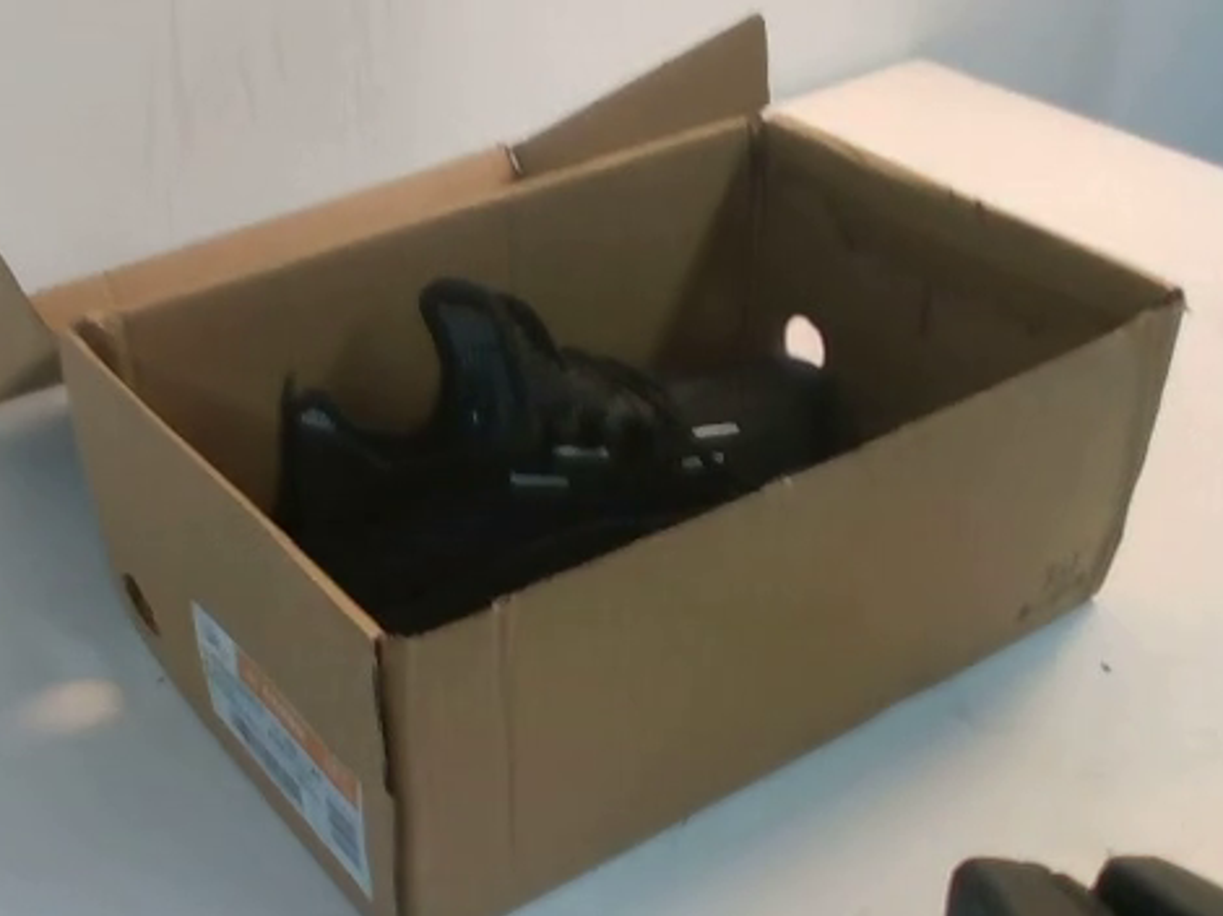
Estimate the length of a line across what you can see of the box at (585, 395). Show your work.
True size ≈ 32.8 cm
Edge pixels: (143, 632), (960, 195)
Size in the image = sqrt((960 - 143)^2 + (632 - 195)^2) = 927 px
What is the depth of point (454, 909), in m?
0.467
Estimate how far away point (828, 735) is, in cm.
51.2
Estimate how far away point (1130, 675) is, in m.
0.547
